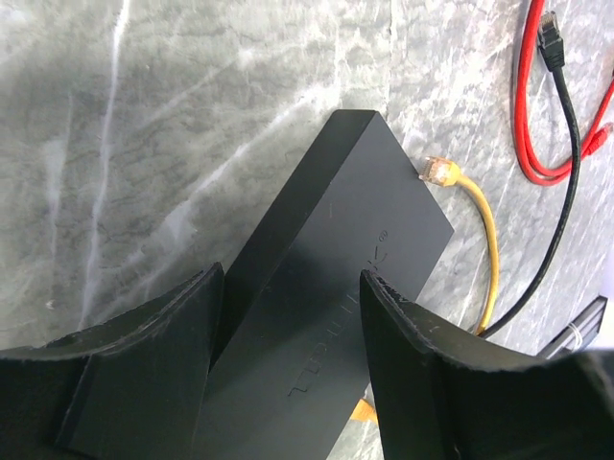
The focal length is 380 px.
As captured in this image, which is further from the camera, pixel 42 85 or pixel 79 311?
pixel 79 311

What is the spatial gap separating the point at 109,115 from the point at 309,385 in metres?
0.13

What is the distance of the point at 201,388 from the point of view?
0.12 m

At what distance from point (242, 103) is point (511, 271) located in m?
0.32

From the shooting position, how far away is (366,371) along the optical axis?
195 mm

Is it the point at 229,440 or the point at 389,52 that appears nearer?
the point at 229,440

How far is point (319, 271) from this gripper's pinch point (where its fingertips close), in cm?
1.2

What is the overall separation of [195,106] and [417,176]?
102 mm

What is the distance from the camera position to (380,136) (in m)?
0.15

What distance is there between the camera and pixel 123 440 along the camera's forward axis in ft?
0.24

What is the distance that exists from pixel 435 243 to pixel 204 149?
0.420 ft

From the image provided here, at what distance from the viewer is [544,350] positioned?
51.3 cm

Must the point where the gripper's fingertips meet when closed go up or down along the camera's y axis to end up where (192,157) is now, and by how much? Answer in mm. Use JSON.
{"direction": "up", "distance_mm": 45}

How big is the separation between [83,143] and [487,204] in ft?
0.85

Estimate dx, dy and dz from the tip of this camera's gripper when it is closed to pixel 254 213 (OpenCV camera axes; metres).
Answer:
(-0.015, -0.026, 0.008)

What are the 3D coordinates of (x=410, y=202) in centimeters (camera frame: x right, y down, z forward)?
(4.9, -1.4, 17.5)

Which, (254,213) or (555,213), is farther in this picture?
(555,213)

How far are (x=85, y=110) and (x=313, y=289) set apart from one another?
0.10 meters

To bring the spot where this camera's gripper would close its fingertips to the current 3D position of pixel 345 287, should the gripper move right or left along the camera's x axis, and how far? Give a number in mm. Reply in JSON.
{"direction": "right", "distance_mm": 23}

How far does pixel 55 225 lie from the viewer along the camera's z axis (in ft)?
0.37

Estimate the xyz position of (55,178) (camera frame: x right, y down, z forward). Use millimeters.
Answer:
(-74, -16, 110)

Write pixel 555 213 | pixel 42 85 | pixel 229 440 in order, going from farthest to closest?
pixel 555 213 > pixel 229 440 > pixel 42 85

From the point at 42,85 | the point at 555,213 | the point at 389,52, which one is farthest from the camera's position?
the point at 555,213

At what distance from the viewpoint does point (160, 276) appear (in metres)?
0.14

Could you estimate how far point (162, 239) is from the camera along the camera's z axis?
0.14m

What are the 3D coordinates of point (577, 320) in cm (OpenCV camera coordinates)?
(44.3, 14.4, 60.7)

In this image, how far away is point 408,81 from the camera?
0.20 metres
